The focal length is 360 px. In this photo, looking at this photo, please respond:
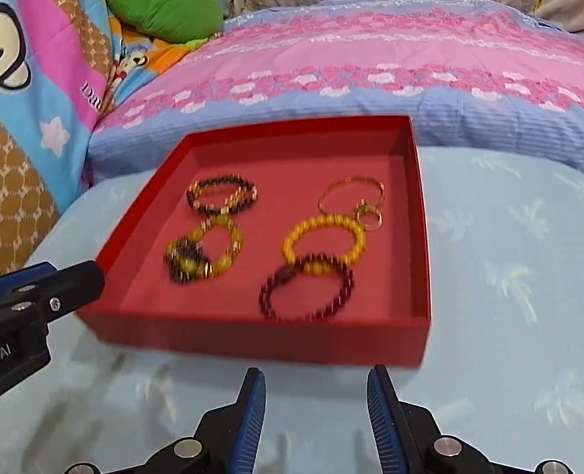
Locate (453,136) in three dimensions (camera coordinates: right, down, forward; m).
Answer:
(0.183, -0.122, 0.384)

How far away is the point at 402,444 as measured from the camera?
72mm

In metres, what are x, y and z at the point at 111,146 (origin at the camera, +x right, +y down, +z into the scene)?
(-0.273, -0.146, 0.500)

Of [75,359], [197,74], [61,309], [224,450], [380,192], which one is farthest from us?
[197,74]

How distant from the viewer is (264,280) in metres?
0.27

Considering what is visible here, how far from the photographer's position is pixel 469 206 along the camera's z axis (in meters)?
0.29

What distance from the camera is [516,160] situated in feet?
1.10

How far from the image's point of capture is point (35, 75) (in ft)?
1.35

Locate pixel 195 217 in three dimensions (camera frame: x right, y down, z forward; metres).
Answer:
(-0.095, -0.021, 0.352)

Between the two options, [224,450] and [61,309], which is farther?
[61,309]

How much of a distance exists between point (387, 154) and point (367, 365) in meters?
0.24

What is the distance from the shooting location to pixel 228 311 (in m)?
0.26

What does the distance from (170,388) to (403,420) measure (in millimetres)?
185

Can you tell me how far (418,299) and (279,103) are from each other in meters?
0.32

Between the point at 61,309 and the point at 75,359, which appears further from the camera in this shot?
the point at 75,359

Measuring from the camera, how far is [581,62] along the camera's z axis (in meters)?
0.54

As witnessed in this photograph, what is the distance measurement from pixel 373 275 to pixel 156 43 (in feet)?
2.70

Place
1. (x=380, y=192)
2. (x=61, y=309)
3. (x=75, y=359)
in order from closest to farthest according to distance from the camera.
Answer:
(x=61, y=309) < (x=75, y=359) < (x=380, y=192)

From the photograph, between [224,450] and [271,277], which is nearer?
[224,450]

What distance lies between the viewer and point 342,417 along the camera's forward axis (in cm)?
18.5

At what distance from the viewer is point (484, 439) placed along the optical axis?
0.15 meters

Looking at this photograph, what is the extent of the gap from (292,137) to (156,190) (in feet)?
0.48

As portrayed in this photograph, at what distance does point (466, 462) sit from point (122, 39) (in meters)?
1.00
